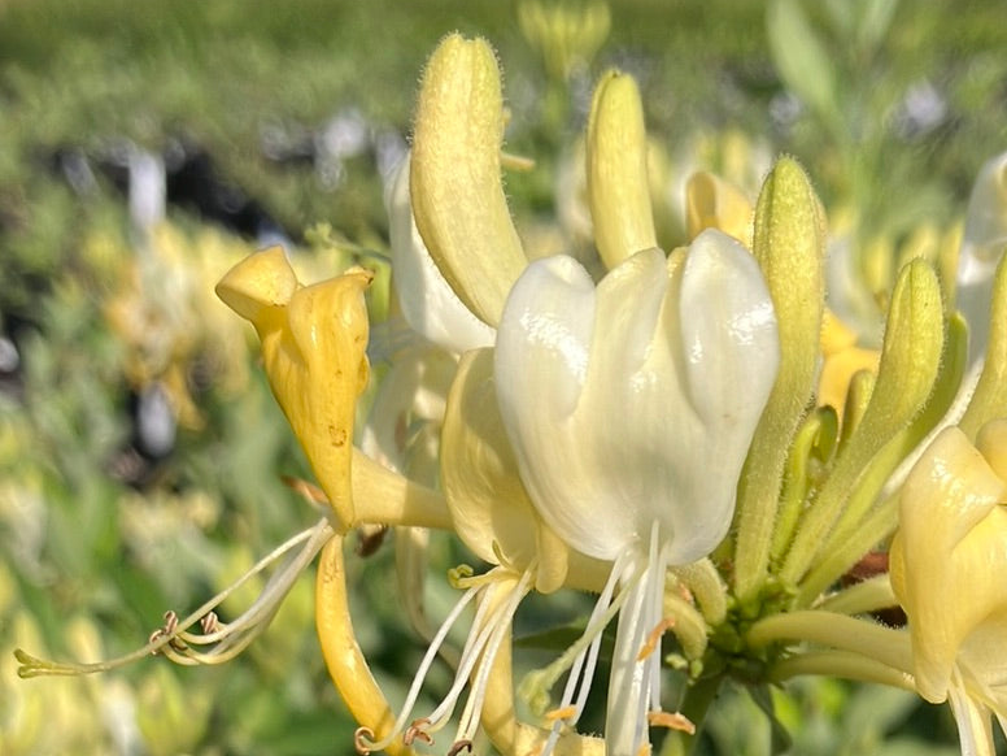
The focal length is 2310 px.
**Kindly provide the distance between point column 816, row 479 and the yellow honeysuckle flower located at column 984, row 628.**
about 25 mm

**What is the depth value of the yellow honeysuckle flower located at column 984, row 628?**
about 137 mm

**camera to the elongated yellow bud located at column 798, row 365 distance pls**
about 146 mm

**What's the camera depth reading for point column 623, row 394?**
about 134 mm

